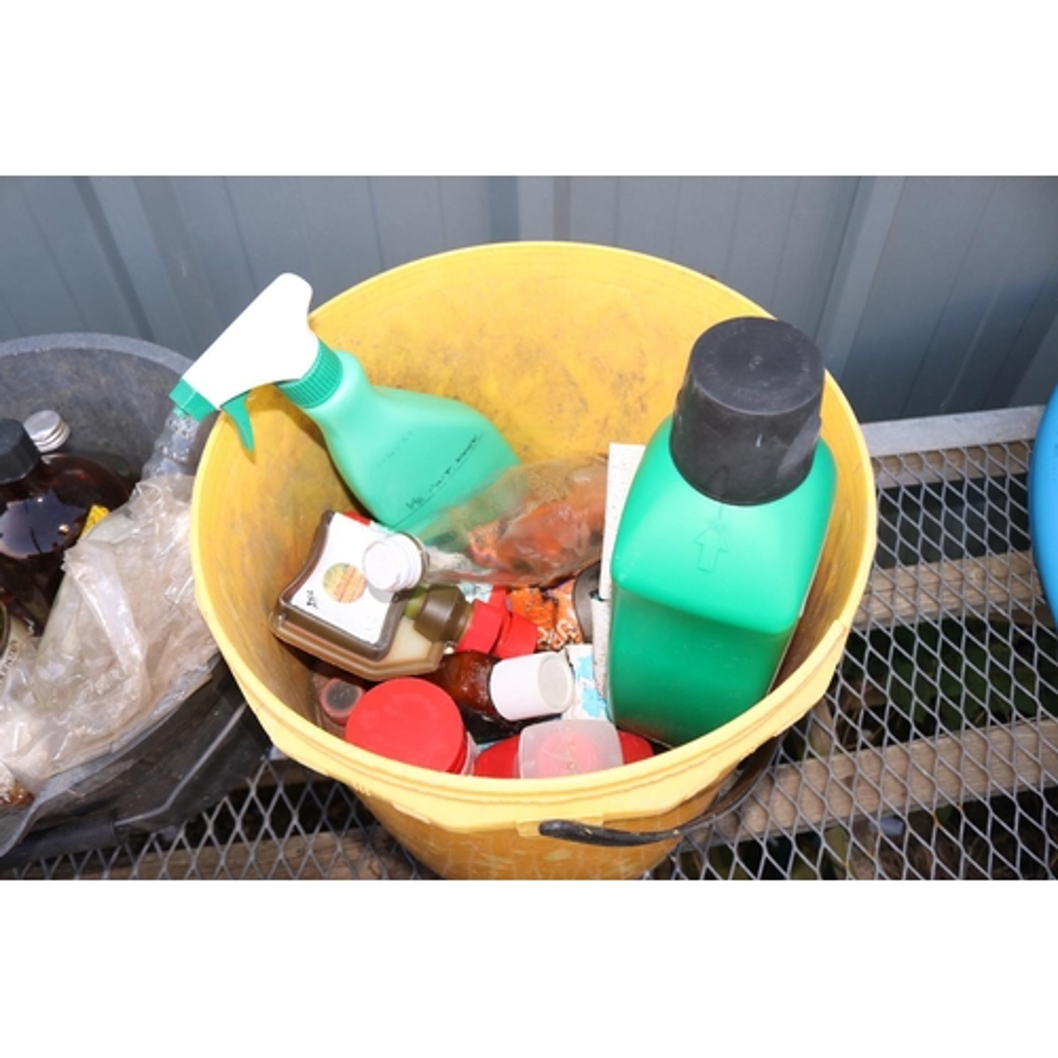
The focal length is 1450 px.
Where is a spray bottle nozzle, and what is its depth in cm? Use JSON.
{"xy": [252, 354], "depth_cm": 65.8}
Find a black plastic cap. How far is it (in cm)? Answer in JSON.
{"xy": [748, 411], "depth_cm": 54.5}
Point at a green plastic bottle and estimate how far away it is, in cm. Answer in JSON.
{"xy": [718, 534], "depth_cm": 58.3}
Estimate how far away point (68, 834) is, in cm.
75.4
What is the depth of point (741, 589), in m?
0.60
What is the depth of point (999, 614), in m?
0.91
